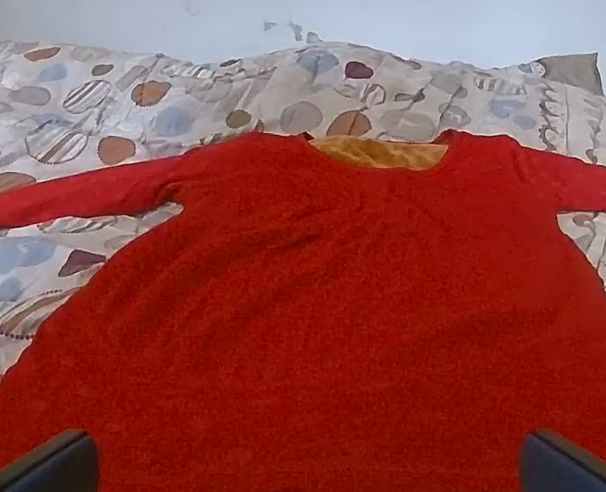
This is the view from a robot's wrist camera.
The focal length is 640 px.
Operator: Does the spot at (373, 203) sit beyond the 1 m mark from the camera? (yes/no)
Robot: No
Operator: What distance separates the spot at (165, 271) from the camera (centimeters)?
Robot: 46.9 cm
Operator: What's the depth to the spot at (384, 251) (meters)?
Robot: 0.478 m
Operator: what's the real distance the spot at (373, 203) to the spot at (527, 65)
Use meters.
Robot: 0.980 m
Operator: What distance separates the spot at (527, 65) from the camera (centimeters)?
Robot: 137.2 cm
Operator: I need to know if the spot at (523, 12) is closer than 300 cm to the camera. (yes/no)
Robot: Yes
